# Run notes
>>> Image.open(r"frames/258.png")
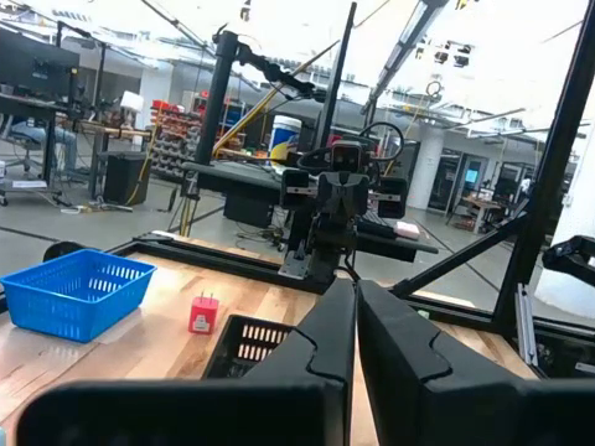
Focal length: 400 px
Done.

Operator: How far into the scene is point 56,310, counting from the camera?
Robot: 50 cm
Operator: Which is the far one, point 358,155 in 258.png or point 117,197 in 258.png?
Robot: Point 117,197 in 258.png
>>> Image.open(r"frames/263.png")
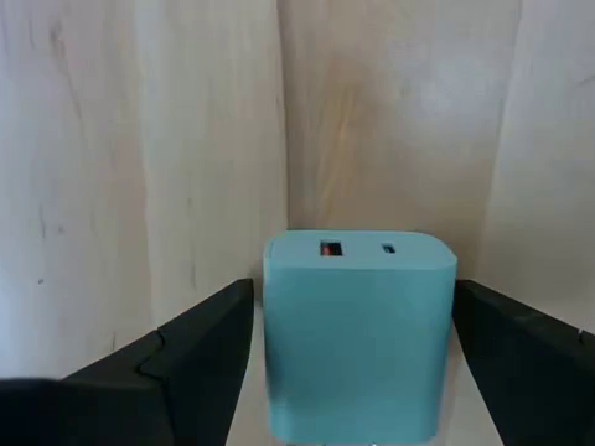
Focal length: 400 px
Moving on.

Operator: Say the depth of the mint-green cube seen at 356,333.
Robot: 9 cm
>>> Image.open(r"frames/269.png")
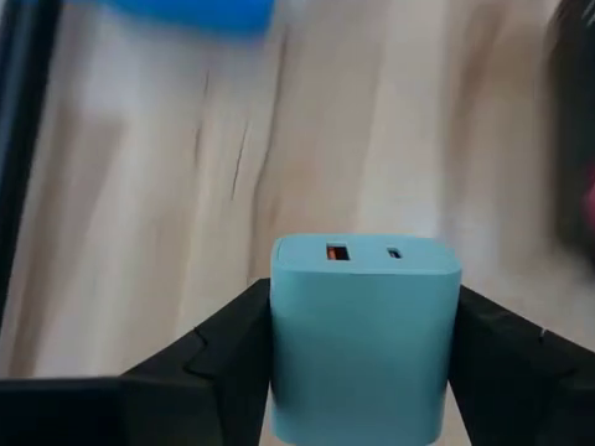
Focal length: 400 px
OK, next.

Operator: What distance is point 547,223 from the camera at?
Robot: 21 cm
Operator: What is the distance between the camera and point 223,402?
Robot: 6 cm
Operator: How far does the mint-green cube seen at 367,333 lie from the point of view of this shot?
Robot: 8 cm
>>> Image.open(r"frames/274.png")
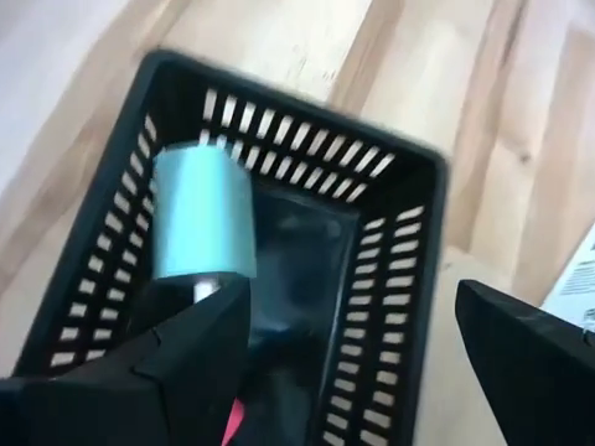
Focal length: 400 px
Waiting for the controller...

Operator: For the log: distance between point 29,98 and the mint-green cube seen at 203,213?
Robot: 10 cm
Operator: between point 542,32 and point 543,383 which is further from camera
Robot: Point 542,32
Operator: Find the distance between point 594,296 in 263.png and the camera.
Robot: 11 cm
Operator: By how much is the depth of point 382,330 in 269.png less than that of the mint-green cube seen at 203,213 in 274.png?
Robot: 7 cm
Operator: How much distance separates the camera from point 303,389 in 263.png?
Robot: 9 cm
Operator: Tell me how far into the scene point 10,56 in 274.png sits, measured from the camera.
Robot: 18 cm
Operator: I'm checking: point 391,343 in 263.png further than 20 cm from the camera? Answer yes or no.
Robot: No
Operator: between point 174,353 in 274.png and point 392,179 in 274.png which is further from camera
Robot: Point 392,179 in 274.png
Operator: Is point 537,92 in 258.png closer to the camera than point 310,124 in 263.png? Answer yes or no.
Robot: No
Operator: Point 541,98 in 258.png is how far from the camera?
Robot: 397 cm
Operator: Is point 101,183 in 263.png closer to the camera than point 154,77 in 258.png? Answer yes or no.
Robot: Yes
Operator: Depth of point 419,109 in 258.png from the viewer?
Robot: 404 cm
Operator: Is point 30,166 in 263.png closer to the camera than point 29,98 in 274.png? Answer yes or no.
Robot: Yes
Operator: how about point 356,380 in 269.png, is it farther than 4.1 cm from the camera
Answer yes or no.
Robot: Yes
